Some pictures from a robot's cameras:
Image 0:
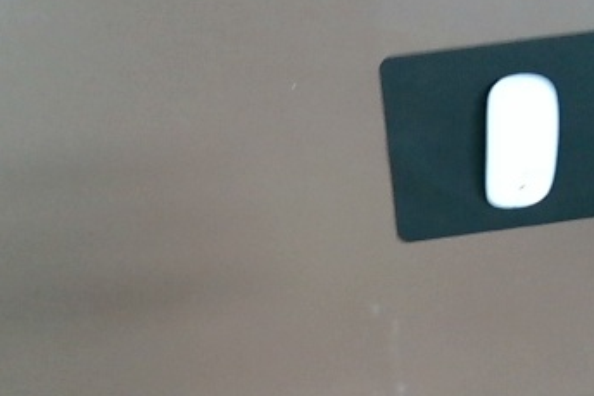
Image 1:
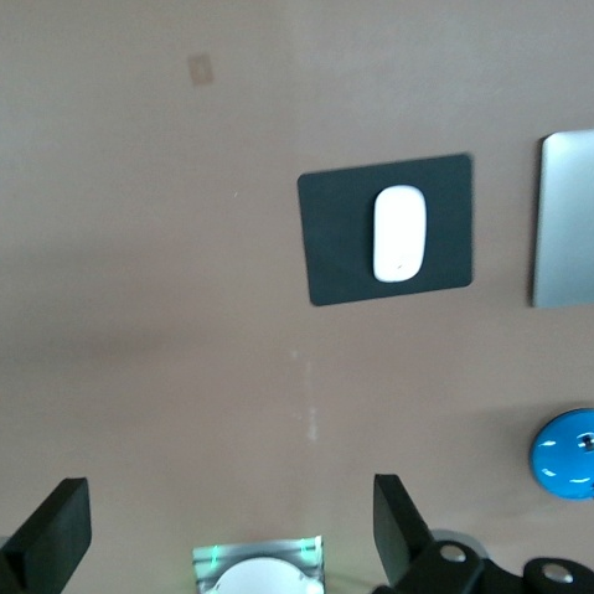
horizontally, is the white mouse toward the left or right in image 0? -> Right.
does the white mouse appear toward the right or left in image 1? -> Right.
